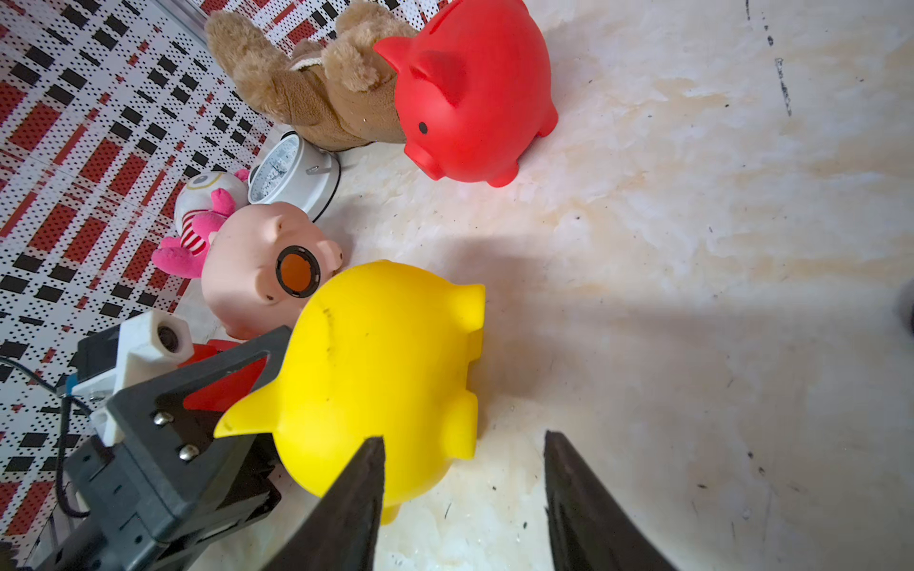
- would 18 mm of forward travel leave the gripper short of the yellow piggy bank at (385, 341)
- yes
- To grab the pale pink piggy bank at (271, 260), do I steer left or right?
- left
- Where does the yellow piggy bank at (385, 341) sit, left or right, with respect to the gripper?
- left
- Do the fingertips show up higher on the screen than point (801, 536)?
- yes
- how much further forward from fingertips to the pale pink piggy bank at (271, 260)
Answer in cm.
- 18.4 cm
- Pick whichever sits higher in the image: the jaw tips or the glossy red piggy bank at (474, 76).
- the glossy red piggy bank at (474, 76)
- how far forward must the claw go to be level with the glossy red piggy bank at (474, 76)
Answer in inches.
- 6.4 in
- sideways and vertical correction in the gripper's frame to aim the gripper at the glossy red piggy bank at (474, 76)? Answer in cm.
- right by 0.7 cm / up by 10.5 cm
